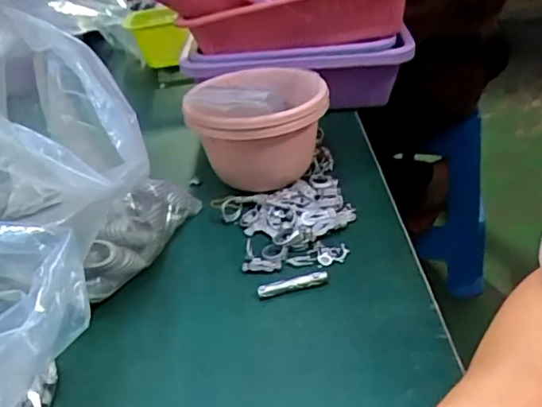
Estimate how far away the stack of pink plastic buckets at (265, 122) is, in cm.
60.4
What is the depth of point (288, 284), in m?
0.46
